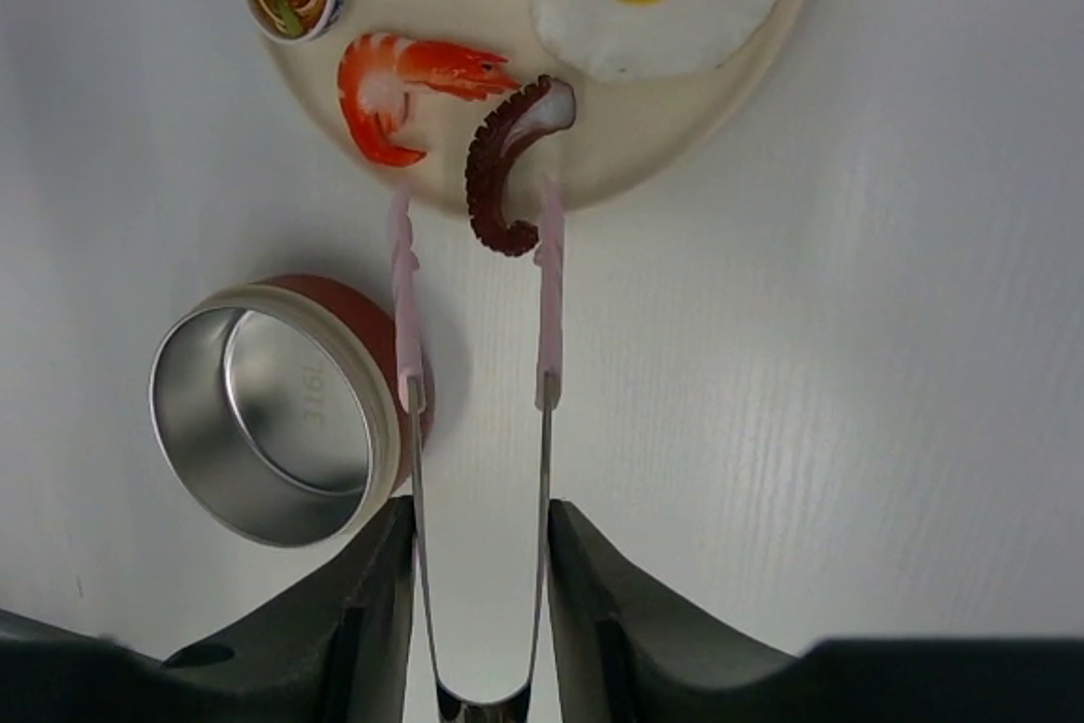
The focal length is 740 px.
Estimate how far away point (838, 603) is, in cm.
29.9
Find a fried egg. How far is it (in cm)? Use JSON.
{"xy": [618, 19], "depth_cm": 23.8}
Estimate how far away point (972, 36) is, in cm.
21.8
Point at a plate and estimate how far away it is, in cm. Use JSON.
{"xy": [635, 127], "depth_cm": 25.4}
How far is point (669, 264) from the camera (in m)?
0.274
